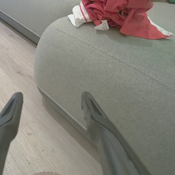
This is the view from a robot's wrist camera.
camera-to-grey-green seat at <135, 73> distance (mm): 327
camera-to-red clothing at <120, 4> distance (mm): 338
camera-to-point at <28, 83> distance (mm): 665
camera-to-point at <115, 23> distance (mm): 387
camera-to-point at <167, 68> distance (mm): 331
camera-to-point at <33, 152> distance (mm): 460
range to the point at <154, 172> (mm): 367
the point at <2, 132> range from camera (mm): 71
